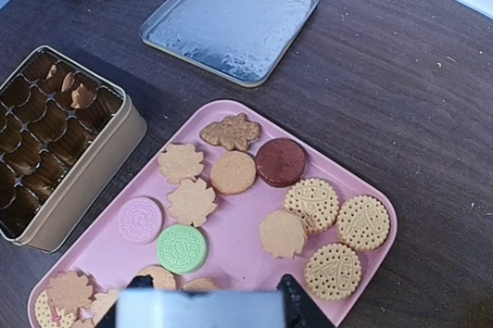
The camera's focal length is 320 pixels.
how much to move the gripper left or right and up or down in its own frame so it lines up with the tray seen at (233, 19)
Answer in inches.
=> right: 1.2, then up: 2.0
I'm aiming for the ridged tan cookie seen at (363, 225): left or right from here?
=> right
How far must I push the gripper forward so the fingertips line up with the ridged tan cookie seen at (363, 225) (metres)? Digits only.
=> 0.113
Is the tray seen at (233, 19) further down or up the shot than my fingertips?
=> up
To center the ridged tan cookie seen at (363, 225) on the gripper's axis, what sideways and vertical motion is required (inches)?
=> right: 5.0, then down: 3.3
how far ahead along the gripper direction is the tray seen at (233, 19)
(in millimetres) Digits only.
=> 342
